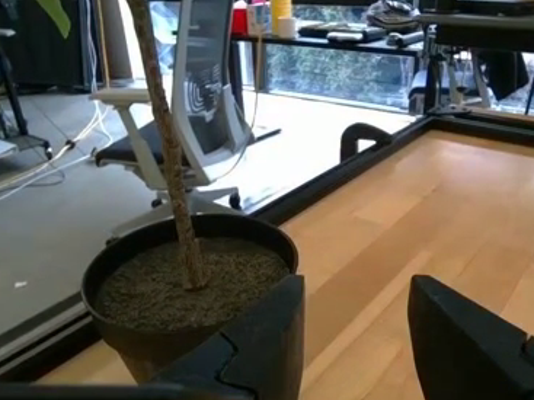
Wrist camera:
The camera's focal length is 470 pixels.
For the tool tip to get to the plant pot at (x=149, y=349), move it 4 inches left, 4 inches down and 4 inches forward.
